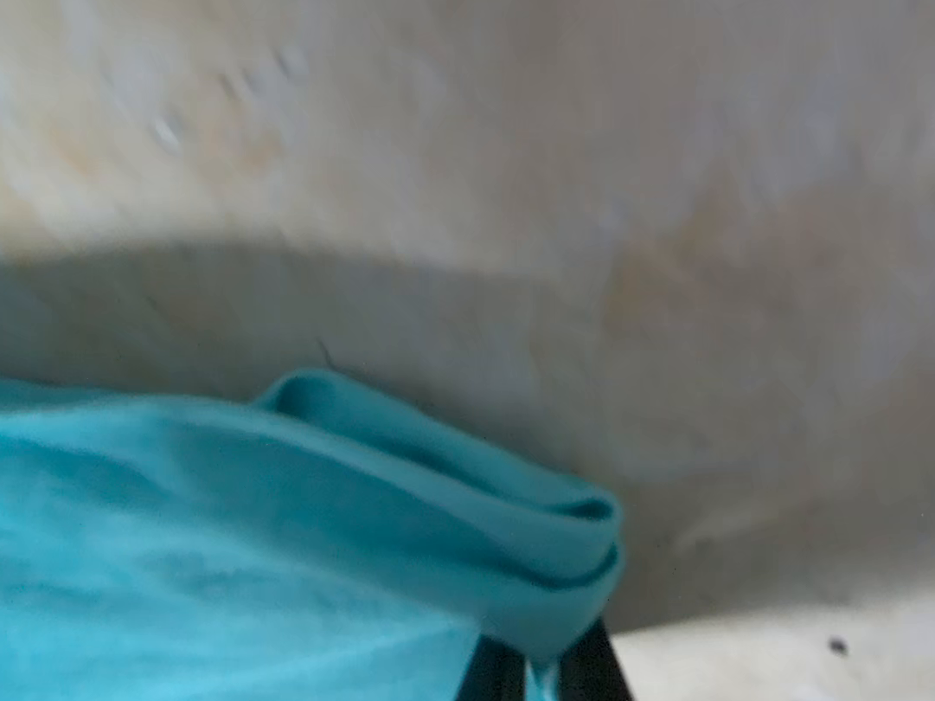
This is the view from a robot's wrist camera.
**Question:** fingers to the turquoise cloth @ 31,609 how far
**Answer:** 83 millimetres

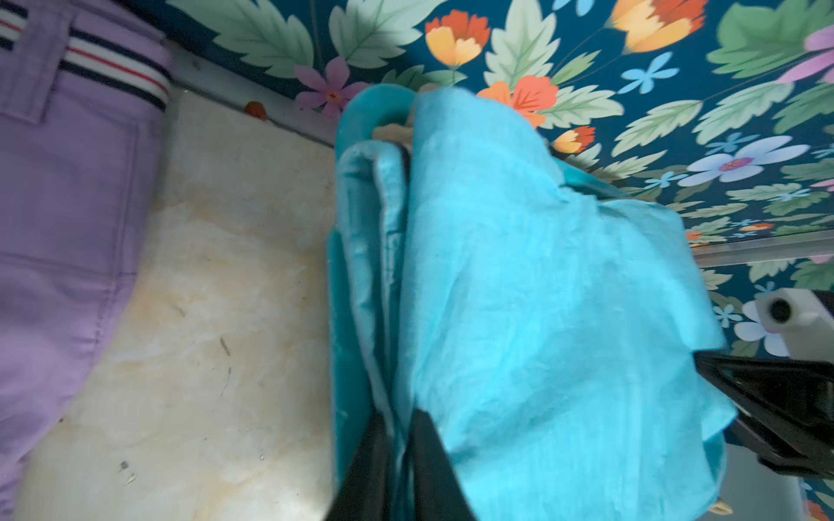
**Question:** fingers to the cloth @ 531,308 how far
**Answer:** 81 millimetres

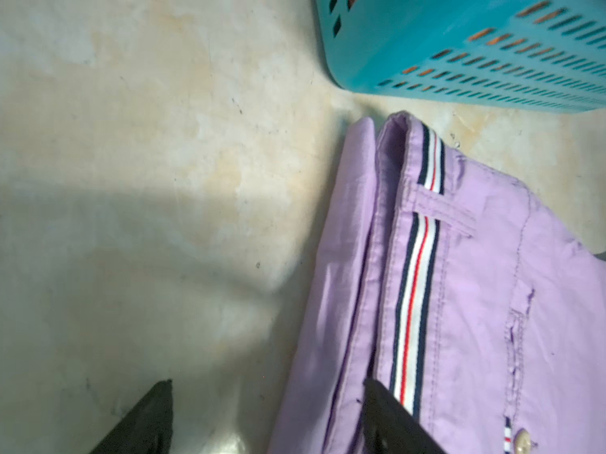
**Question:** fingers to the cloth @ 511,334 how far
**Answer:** 152 millimetres

